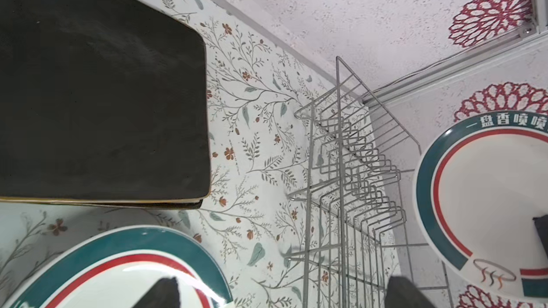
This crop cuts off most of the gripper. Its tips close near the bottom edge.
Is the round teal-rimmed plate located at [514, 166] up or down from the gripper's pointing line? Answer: down
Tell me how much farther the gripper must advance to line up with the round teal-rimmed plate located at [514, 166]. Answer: 7.9 inches
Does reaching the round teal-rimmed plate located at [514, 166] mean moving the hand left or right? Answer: right
